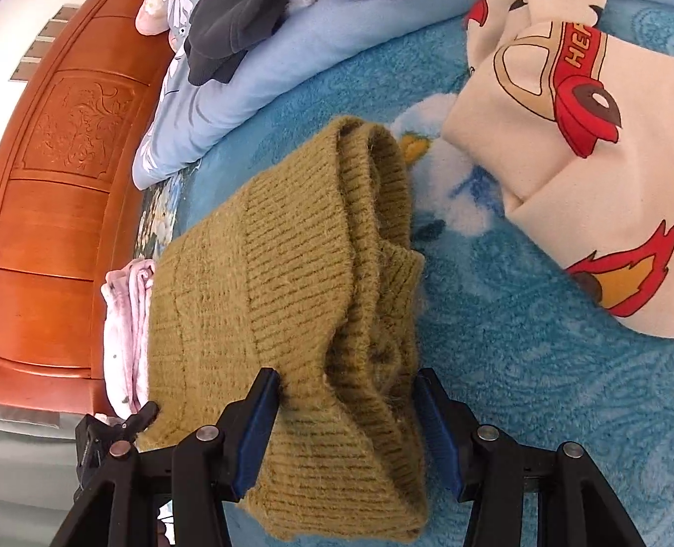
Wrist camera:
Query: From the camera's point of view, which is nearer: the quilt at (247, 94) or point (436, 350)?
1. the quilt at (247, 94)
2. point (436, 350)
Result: 2. point (436, 350)
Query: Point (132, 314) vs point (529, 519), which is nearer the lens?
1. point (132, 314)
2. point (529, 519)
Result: 2. point (529, 519)
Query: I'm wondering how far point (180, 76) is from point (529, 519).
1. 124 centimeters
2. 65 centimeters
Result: 2. 65 centimeters
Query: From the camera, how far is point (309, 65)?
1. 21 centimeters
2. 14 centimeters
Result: 1. 21 centimeters
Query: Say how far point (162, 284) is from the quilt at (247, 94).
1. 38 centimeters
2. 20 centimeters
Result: 2. 20 centimeters
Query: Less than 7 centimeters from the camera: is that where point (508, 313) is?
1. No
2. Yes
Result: 1. No
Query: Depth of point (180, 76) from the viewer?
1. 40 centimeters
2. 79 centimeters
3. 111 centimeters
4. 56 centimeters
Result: 1. 40 centimeters
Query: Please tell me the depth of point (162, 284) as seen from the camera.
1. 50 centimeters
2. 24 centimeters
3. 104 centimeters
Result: 2. 24 centimeters
